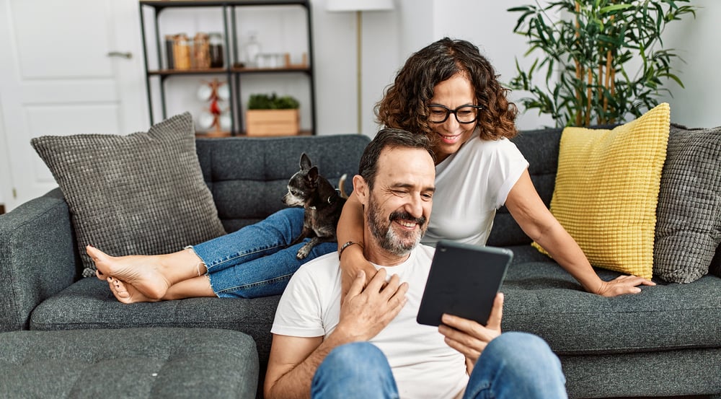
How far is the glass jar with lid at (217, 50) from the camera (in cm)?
426.6
